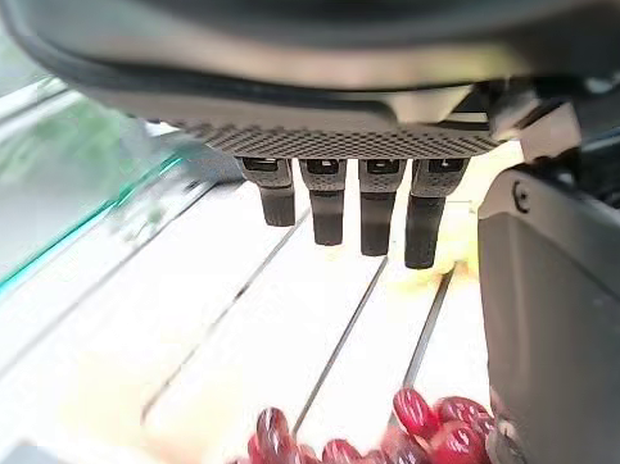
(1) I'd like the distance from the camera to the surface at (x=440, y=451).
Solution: 17.3 cm
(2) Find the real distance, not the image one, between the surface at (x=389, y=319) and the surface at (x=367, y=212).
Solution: 16.6 cm
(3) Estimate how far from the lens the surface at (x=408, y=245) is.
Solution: 17.1 cm
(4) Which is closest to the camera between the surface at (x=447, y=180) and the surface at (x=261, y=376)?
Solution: The surface at (x=447, y=180)
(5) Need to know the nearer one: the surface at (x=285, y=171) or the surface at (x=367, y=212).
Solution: The surface at (x=285, y=171)
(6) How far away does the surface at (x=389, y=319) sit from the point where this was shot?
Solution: 30.5 cm
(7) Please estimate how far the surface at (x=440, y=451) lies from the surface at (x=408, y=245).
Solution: 10.2 cm
